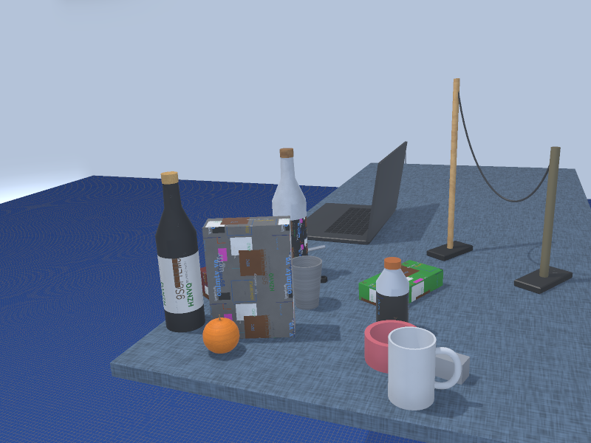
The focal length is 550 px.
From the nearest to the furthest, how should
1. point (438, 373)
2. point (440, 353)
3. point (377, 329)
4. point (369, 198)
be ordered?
point (440, 353) < point (438, 373) < point (377, 329) < point (369, 198)

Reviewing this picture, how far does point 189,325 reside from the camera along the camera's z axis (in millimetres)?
1052

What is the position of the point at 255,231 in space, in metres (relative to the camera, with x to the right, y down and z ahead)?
(-0.070, 0.017, 0.957)

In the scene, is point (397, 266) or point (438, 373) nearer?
point (438, 373)

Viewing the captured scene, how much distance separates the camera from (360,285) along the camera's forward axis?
1.144m

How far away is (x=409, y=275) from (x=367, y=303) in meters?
0.111

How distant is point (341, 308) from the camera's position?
44.07 inches

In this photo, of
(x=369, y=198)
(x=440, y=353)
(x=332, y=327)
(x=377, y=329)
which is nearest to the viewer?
(x=440, y=353)

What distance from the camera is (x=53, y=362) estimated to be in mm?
2632

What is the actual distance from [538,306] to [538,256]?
29.3 centimetres

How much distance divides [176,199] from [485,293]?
661mm

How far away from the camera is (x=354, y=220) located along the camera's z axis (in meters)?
1.659

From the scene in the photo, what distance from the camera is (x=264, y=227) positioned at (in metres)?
0.955

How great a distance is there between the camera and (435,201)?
1.867 metres

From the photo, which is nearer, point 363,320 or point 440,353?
point 440,353

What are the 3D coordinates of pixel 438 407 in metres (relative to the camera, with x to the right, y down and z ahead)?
(0.206, 0.269, 0.798)

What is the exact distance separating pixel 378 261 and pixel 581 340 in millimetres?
510

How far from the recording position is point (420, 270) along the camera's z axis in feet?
3.919

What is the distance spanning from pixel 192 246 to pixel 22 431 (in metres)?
1.616

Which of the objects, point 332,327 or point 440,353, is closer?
point 440,353

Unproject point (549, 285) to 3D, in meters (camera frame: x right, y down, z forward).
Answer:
(0.531, 0.134, 1.158)

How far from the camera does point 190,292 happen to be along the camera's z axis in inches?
40.79

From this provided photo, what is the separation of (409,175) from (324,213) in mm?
674
